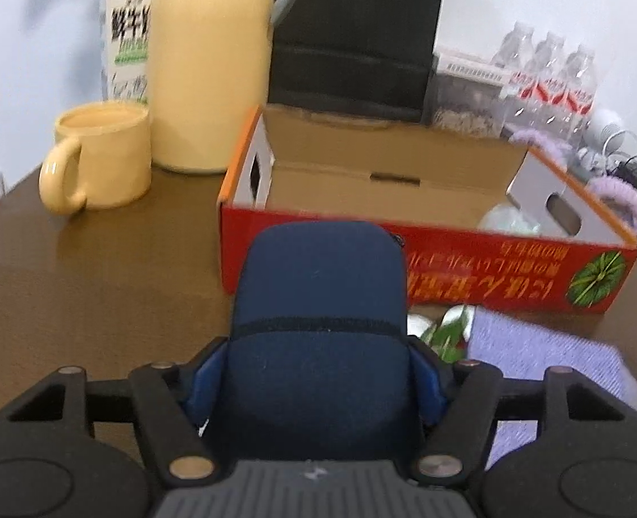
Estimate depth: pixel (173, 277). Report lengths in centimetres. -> 29.1cm
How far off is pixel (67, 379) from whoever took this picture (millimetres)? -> 85mm
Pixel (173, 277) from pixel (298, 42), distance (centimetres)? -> 37.2cm
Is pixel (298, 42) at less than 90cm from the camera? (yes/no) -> Yes
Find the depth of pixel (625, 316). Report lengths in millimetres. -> 313mm
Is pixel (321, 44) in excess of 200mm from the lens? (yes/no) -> Yes
